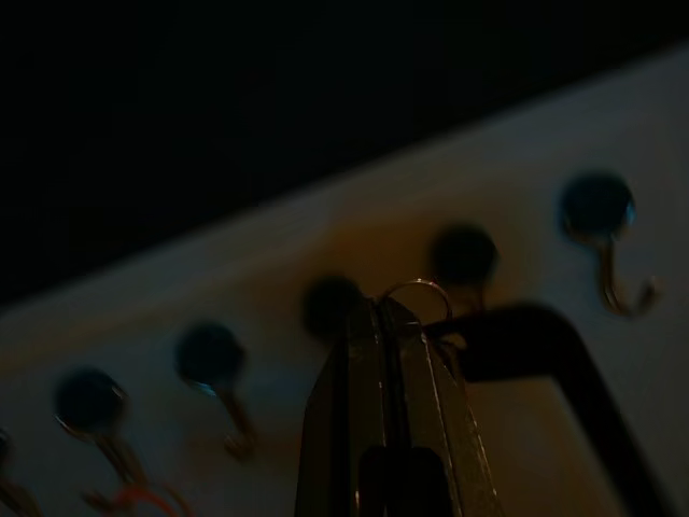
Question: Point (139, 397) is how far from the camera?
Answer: approx. 13.6 cm

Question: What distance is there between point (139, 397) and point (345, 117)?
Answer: approx. 10.9 cm

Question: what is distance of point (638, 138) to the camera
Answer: approx. 12.7 cm

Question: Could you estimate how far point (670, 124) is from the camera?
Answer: approx. 12.7 cm

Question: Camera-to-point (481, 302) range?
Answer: approx. 12.6 cm

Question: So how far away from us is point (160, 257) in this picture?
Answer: approx. 13.5 cm

